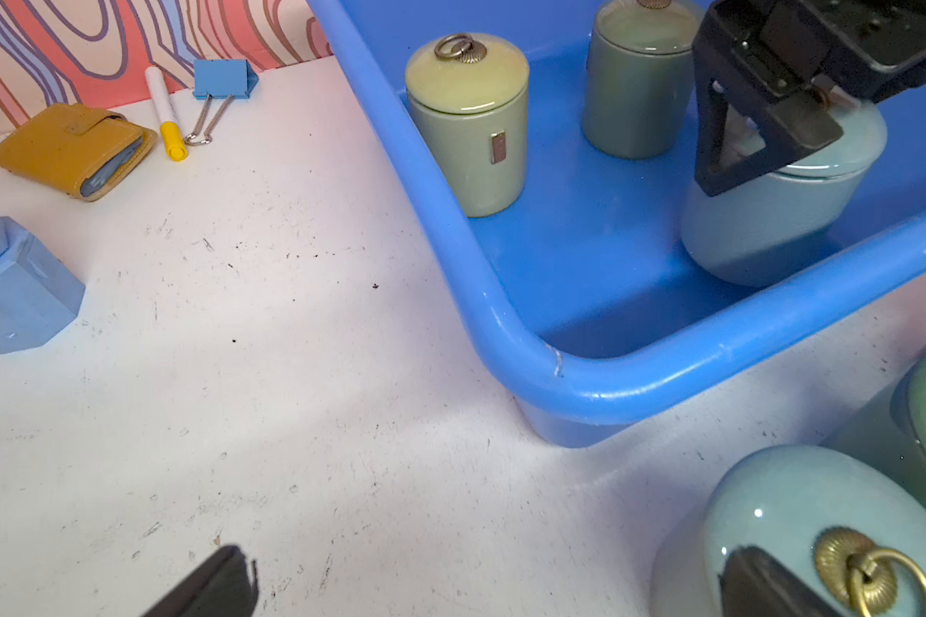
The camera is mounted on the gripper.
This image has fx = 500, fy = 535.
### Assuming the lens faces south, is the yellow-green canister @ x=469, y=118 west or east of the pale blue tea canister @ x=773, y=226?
east

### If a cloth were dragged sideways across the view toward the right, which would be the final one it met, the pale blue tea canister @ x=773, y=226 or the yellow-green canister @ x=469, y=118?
the pale blue tea canister

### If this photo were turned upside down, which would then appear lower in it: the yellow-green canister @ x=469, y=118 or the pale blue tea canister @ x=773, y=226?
the yellow-green canister

